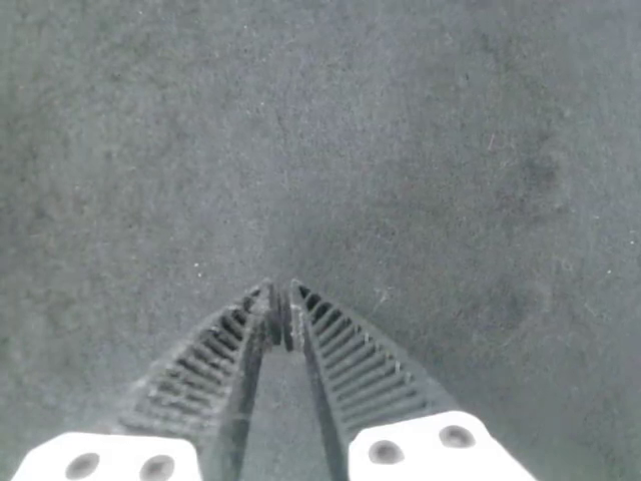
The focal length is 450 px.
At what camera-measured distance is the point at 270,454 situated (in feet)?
0.459

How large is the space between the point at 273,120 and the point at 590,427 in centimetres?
14.9

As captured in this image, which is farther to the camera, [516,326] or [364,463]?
[516,326]

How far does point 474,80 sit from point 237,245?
0.096 meters

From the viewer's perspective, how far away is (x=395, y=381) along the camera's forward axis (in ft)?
0.299

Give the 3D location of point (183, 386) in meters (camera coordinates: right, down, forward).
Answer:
(-0.025, 0.030, 0.089)

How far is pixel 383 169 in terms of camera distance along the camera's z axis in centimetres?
14.8

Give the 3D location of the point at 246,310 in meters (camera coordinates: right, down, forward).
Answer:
(-0.017, 0.019, 0.115)

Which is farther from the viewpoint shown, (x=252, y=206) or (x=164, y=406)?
(x=252, y=206)

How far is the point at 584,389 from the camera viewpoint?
0.157 m

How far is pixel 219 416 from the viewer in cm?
8.3

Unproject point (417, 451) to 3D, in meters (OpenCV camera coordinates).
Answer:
(0.017, 0.035, 0.074)

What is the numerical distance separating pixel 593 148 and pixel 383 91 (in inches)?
3.05

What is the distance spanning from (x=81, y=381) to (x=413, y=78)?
0.455ft

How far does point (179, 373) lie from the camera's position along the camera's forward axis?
9.2cm

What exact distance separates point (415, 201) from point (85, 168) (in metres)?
0.102

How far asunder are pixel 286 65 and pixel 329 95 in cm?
1.6

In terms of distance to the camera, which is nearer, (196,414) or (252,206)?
(196,414)

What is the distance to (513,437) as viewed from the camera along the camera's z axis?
0.500 feet

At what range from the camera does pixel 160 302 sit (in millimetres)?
137

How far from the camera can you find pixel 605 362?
15.8cm
